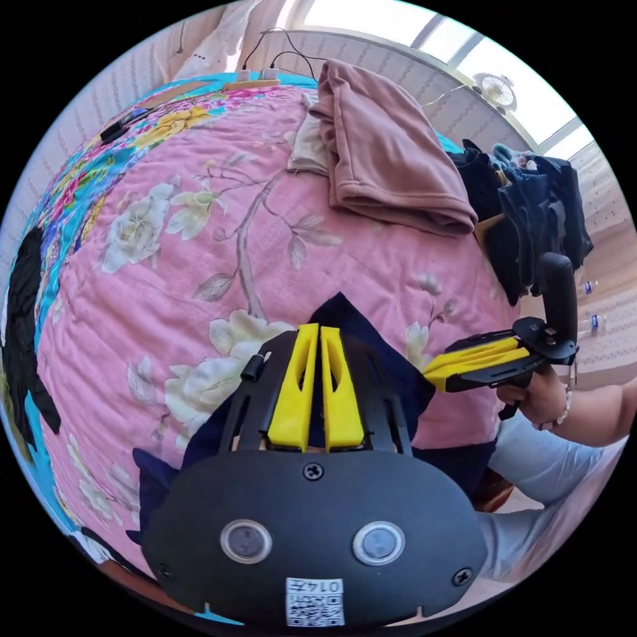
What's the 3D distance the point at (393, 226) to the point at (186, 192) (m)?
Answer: 0.324 m
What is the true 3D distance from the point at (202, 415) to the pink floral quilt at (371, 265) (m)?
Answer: 0.280 m
